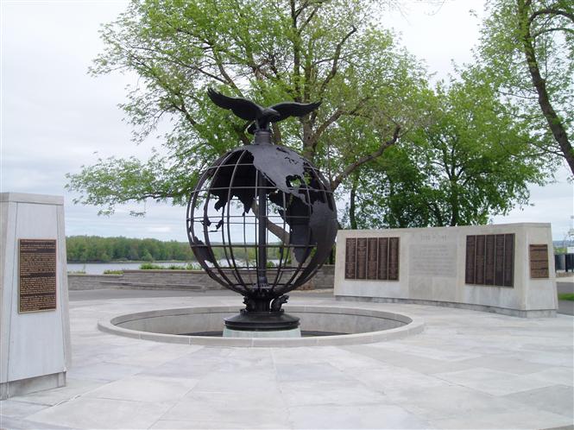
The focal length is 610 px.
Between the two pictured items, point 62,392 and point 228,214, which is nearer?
point 62,392

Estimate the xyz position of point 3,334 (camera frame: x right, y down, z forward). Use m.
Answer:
(-3.13, 1.32, 6.73)

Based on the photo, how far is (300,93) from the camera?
73.0ft

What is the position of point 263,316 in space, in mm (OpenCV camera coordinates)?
(-437, 1904, 11430)

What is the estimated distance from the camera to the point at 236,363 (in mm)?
8531

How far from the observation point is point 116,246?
106ft

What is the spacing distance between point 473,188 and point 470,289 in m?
16.3

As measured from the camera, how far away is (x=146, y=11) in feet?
74.0

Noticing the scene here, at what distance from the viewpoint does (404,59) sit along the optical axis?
23.5m

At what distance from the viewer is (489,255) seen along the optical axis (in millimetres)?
15508

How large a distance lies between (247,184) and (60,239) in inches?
245

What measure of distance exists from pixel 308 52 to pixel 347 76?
68.4 inches

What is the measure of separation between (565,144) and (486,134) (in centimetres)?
452

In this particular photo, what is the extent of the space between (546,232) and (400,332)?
6.19 metres

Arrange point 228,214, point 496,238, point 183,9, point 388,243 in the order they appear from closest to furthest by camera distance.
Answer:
point 228,214
point 496,238
point 388,243
point 183,9

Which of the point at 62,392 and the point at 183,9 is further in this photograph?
the point at 183,9

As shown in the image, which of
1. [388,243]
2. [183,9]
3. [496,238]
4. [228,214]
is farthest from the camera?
[183,9]

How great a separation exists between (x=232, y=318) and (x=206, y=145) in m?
13.7

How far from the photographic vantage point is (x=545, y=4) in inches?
768

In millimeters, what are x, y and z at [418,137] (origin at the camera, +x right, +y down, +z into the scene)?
(6228, -3667, 28906)

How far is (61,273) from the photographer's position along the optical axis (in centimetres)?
732

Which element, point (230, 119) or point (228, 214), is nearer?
point (228, 214)

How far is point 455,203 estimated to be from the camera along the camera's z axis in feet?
98.6
